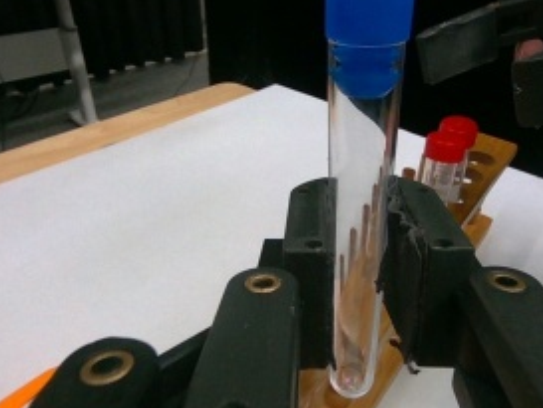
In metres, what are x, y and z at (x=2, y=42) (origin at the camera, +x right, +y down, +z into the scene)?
(-0.888, -0.537, 1.521)

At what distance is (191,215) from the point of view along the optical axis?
37.8 cm

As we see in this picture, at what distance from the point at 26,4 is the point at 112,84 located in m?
0.500

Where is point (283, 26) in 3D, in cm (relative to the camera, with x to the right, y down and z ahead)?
(3.7, -52.4, 127.2)

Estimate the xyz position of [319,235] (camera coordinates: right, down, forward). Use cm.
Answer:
(0.9, 0.6, 7.8)

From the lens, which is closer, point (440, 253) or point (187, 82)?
point (440, 253)

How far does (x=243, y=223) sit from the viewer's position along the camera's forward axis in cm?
37.1

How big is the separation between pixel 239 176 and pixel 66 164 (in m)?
0.168

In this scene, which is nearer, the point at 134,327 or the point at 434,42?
the point at 434,42

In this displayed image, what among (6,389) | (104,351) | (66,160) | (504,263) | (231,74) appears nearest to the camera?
(104,351)

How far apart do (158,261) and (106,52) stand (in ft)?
7.116

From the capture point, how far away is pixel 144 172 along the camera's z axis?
0.433 metres

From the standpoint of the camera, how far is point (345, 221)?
7.9 centimetres

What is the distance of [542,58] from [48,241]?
345 millimetres

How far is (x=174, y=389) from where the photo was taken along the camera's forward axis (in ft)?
0.221

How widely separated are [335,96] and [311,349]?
0.156 feet

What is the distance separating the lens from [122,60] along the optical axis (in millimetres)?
2293

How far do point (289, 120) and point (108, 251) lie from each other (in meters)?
0.289

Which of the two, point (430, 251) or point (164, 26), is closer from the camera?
point (430, 251)

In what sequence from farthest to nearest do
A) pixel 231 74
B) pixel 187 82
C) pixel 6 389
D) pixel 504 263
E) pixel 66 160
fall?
pixel 187 82 > pixel 231 74 > pixel 66 160 > pixel 504 263 > pixel 6 389

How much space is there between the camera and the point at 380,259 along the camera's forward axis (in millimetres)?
84

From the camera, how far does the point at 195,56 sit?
262.3cm

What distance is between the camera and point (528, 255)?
0.343 meters
